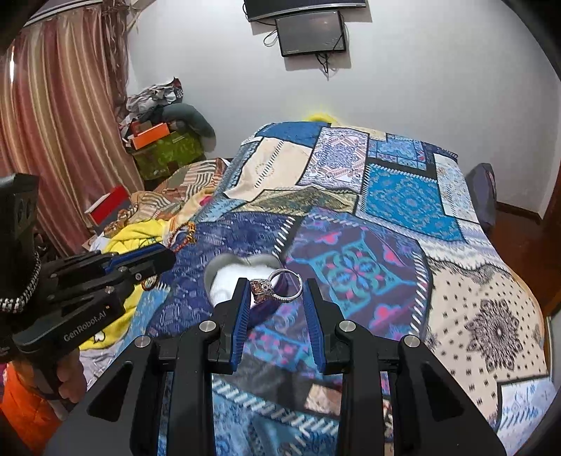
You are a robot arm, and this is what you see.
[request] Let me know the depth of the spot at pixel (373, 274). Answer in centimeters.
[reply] roughly 24.4 cm
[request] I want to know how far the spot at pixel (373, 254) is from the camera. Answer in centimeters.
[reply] roughly 26.8 cm
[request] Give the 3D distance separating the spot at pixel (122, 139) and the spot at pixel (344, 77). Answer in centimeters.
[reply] roughly 175.0 cm
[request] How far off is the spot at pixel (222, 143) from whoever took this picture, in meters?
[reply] roughly 1.664 m
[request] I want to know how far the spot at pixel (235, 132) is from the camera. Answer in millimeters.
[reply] roughly 1556 mm
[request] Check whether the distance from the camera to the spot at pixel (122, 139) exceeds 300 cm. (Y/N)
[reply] N
